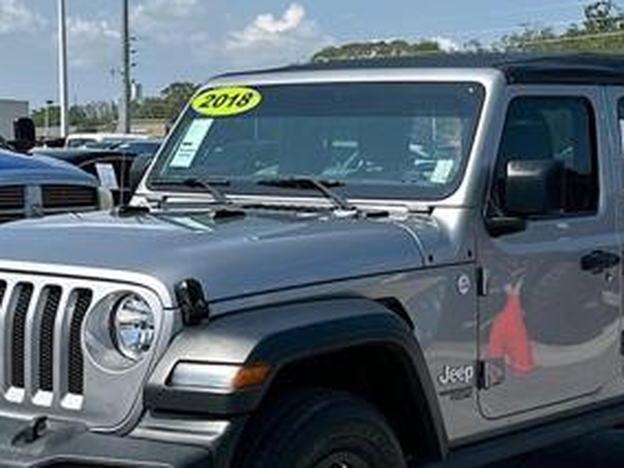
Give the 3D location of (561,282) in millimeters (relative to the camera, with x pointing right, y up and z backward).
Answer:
(936, -181, -5248)

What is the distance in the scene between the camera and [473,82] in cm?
515

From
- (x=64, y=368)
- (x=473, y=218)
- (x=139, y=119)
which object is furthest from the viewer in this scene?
(x=139, y=119)

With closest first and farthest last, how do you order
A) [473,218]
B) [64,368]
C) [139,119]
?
1. [64,368]
2. [473,218]
3. [139,119]

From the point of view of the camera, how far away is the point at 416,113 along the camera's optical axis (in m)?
5.17

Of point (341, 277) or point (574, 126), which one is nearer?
point (341, 277)

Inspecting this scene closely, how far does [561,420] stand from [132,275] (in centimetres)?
210

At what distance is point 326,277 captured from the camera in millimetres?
4316

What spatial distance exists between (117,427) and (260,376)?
0.44 meters

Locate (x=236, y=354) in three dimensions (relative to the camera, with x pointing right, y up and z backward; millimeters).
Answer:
(-209, -333, -3850)

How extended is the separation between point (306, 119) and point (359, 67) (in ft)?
1.07

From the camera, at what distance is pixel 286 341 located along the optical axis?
13.0ft

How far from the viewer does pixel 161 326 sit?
392cm

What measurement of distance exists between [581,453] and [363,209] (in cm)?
274

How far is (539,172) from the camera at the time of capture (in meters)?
4.78

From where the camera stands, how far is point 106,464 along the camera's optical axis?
377 centimetres

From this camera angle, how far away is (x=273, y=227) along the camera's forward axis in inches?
182

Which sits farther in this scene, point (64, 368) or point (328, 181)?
point (328, 181)

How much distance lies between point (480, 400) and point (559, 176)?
84cm

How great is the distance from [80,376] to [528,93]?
84.2 inches

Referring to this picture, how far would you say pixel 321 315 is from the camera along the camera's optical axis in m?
4.15

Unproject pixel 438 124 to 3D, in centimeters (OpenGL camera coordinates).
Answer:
(46, 40, -510)
